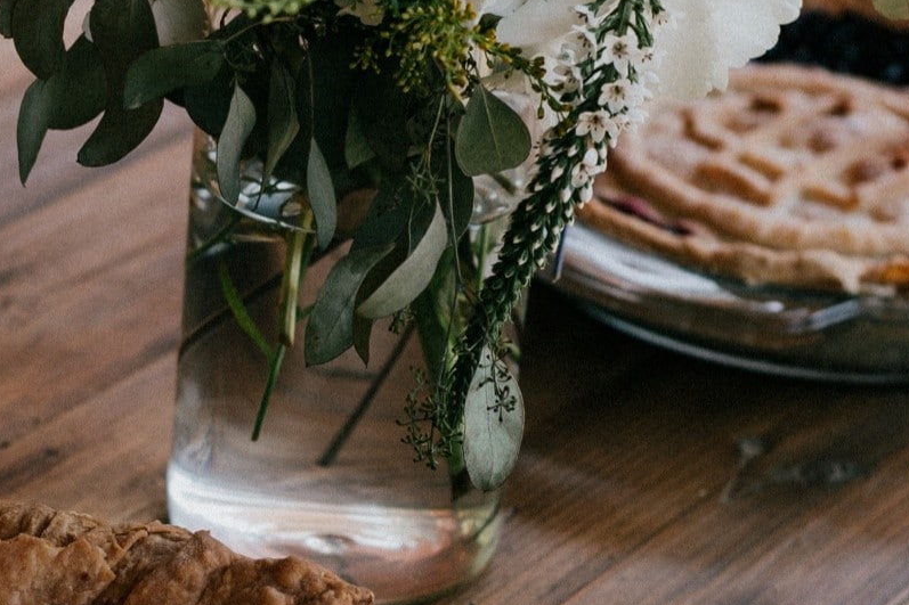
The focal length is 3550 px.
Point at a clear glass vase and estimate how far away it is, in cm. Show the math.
Location: (309, 410)
Opposite edges: (195, 146), (403, 603)
Apparent size = √((403 − 195)² + (603 − 146)²) = 502 px
Actual size ≈ 15.8 cm
Depth = focal length × actual size / apparent size = 3550 × 15.8 / 502 = 111.7 cm
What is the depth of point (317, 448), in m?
1.113
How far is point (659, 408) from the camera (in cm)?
126.5
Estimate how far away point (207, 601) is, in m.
1.016
